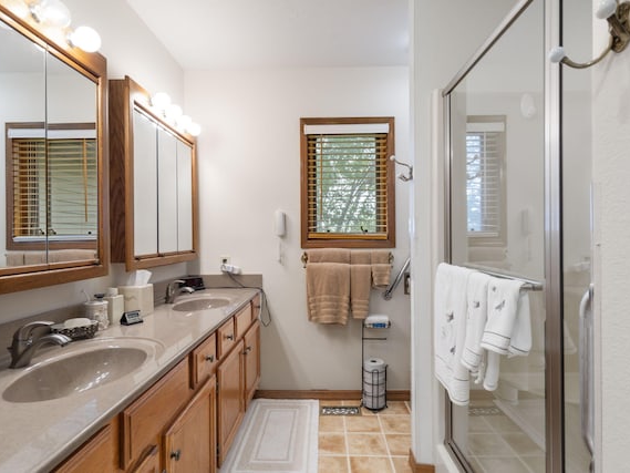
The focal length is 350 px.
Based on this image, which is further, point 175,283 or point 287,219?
point 287,219

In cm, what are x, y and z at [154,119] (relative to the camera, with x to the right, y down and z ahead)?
(-95, -70, 205)

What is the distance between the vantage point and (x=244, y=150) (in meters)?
2.68

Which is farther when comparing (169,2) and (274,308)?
(274,308)

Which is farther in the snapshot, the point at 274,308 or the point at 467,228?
the point at 274,308

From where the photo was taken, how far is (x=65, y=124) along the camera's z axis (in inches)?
54.7

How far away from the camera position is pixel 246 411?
7.54ft

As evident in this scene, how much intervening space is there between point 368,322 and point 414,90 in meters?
1.58

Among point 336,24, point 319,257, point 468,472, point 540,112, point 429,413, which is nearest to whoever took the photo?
point 540,112

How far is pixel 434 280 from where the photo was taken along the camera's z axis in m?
1.69

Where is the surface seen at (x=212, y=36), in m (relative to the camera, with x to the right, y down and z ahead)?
(-0.66, -1.29, 2.24)

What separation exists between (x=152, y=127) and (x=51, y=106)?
2.42ft

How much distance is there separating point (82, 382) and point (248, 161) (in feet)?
6.14

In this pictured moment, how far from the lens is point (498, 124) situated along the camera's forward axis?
1.35m

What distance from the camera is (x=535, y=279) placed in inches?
43.6

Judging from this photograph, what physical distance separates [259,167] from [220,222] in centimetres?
52

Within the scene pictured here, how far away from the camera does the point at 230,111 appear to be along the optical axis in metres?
2.68

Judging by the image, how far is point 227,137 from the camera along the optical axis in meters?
2.68

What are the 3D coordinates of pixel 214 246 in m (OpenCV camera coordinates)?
(-0.78, 0.08, 2.70)

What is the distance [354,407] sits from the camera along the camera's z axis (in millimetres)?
2529

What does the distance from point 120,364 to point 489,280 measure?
1353 millimetres

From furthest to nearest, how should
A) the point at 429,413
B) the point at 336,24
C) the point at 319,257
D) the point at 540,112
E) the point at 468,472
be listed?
the point at 319,257 → the point at 336,24 → the point at 429,413 → the point at 468,472 → the point at 540,112

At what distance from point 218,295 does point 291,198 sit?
0.90 metres
